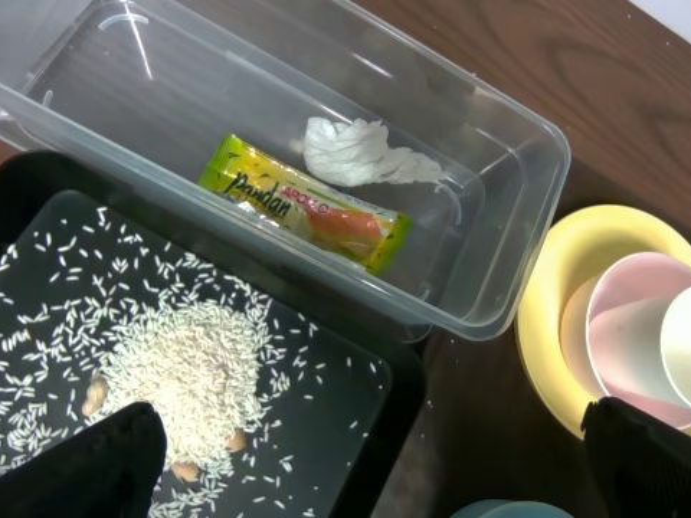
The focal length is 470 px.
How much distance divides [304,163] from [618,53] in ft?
1.04

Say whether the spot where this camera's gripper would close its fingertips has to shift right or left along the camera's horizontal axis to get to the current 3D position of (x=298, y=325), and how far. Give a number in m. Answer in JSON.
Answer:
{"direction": "left", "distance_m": 0.035}

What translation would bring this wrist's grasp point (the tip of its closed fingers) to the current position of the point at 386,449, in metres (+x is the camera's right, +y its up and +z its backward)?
(0.022, -0.088, -0.202)

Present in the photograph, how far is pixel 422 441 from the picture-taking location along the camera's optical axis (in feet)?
1.02

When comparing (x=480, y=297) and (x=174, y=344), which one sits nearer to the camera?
(x=480, y=297)

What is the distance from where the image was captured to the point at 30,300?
284mm

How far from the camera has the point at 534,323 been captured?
33.5 centimetres

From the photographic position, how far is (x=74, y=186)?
0.978 feet

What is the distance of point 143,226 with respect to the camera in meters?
0.30

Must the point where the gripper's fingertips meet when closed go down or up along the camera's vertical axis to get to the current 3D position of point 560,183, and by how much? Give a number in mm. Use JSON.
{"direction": "up", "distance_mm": 75}

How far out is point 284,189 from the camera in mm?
308

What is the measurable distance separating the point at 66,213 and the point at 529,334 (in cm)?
31.9

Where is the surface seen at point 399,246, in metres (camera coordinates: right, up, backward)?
(0.036, 0.008, -0.311)

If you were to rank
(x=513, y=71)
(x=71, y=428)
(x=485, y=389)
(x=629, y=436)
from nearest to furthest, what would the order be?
(x=629, y=436) < (x=71, y=428) < (x=485, y=389) < (x=513, y=71)

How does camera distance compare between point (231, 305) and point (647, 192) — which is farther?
point (647, 192)

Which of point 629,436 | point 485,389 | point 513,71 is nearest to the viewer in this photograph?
point 629,436

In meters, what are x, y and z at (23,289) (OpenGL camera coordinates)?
(-0.190, -0.018, -0.285)

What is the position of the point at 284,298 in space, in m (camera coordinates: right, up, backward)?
(-0.040, -0.026, -0.310)

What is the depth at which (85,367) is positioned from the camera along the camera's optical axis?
28.2cm

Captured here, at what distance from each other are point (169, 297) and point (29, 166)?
10.7 cm

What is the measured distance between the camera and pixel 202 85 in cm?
33.0

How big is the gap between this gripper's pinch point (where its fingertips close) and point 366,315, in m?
0.21

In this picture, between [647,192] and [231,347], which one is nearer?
[231,347]

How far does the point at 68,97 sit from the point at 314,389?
24.8cm

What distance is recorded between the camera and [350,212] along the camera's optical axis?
0.31 meters

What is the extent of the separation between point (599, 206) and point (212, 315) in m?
0.30

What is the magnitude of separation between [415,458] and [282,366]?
0.352 feet
